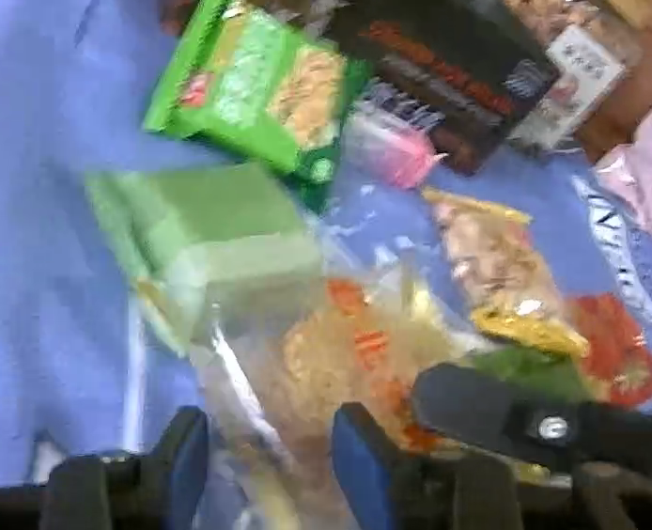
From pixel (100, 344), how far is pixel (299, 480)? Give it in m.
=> The estimated distance from pixel (299, 480) to pixel (100, 344) is 0.063 metres.
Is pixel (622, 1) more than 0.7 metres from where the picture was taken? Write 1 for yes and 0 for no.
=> 0
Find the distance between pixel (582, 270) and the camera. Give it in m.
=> By my estimate, pixel (582, 270) is 0.433 metres from the camera.
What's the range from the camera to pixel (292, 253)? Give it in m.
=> The camera is separated from pixel (292, 253) by 0.214 metres.
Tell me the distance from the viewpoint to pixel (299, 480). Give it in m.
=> In this image, the depth of pixel (299, 480) is roughly 0.178 metres.
